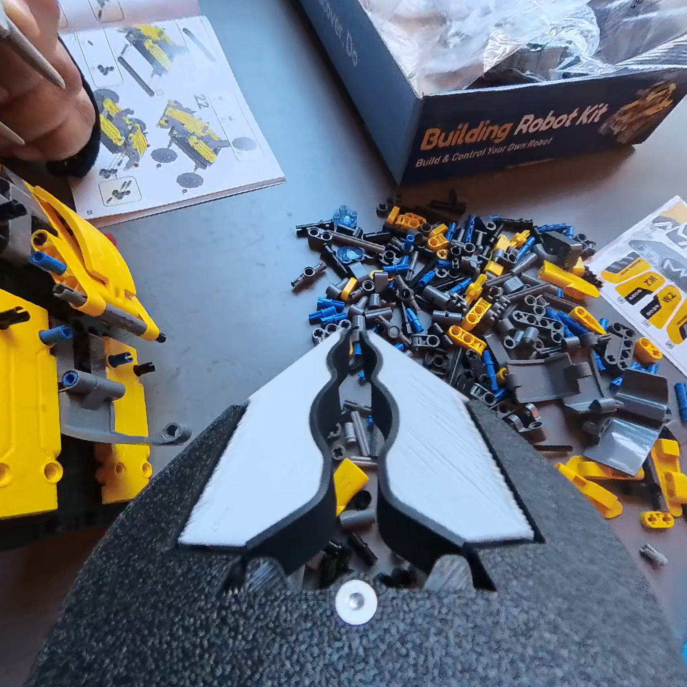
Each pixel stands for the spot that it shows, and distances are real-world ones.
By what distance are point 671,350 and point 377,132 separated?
0.773 feet

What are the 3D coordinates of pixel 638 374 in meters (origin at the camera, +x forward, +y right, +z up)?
(0.185, 0.159, -0.017)

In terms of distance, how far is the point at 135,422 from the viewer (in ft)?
0.550

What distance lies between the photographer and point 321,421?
9.4cm

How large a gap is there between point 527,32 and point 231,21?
234 mm

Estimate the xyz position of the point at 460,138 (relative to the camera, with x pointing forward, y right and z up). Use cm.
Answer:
(22.7, 7.2, 12.3)

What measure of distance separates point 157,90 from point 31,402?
253mm

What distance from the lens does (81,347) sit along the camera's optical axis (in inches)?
6.09

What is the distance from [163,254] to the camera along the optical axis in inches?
8.75

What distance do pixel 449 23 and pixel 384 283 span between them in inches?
10.38

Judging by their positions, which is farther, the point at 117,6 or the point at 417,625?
the point at 117,6

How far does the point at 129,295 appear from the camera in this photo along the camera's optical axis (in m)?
0.167

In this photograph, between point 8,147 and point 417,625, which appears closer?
point 417,625

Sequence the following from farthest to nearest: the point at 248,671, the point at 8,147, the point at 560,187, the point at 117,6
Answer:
1. the point at 117,6
2. the point at 560,187
3. the point at 8,147
4. the point at 248,671

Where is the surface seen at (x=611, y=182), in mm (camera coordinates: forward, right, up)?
(279, 208, 123)

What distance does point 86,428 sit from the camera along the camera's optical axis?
0.133 m

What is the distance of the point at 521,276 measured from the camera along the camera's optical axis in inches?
8.91

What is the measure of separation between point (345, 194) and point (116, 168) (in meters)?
0.146

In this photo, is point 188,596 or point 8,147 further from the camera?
point 8,147

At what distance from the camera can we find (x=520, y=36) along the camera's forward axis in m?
0.253

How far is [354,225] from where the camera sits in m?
0.238

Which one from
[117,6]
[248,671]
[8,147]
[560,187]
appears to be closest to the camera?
[248,671]

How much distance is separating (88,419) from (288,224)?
0.516 feet
